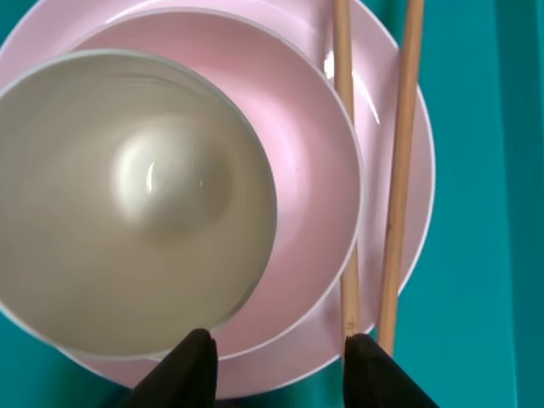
Between the surface at (153, 41) and the surface at (454, 104), the one that lies farther from the camera is the surface at (454, 104).
Between the surface at (461, 173) and the surface at (372, 389), the one that lies farther from the camera is the surface at (461, 173).
Between the surface at (37, 270) and the surface at (436, 3), the one that lies farther from the camera is the surface at (436, 3).
Seen from the camera, the surface at (138, 156) lies at a depth of 186 mm.
The segment joining the surface at (461, 173) and the surface at (372, 389) has a length of 158 mm.
